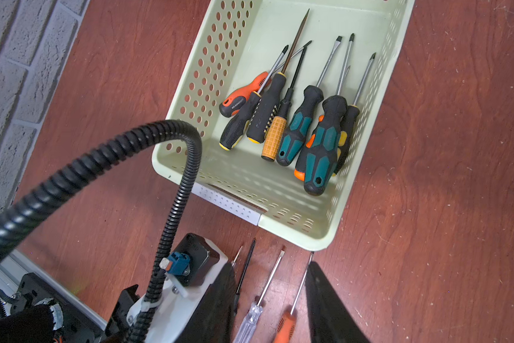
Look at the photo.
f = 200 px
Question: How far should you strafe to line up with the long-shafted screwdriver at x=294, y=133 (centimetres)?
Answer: 2.3 to the right

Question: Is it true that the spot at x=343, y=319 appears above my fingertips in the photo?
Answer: No

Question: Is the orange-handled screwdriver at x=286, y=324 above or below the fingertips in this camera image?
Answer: Below

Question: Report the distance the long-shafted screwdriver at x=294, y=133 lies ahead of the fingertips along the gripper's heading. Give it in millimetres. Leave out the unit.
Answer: 172

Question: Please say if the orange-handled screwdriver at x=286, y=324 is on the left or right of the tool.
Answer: right

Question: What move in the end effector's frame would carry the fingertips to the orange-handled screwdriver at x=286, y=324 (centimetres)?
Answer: 1.3 to the right; 17.4 down; 6.7 forward

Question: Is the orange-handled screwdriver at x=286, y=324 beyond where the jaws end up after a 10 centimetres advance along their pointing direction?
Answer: No

